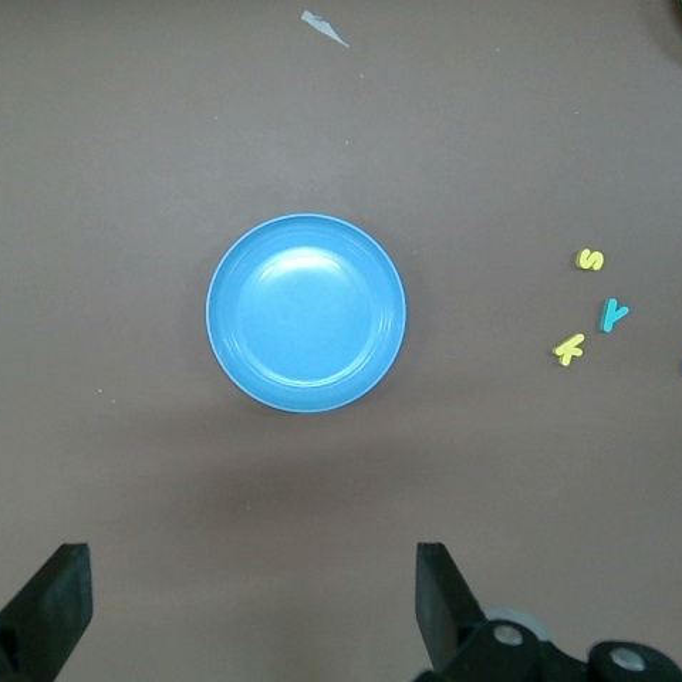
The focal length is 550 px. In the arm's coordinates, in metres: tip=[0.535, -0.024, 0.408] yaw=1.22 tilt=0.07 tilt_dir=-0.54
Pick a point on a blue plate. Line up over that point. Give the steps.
Blue plate: pixel (306, 299)
Spot straight below the gripper: (285, 345)
Offset right in the picture: about 0.022 m
Offset up in the picture: about 0.047 m
Picture right, in the arm's axes = (cos(yaw), sin(yaw)) = (cos(1.22), sin(1.22)) = (0.344, 0.939)
Picture up, in the arm's axes = (-sin(yaw), cos(yaw)) = (-0.939, 0.344)
Move = offset right * picture right + offset up * picture up = 0.022 * (0.344, 0.939) + 0.047 * (-0.939, 0.344) = (-0.037, 0.037) m
Goal = tip + move = (0.535, -0.024) + (-0.037, 0.037) = (0.498, 0.013) m
Distance to move = sqrt((-0.037)^2 + 0.037^2) = 0.052 m
Lined up already (within 0.02 m)? 0.052 >= 0.02, so no
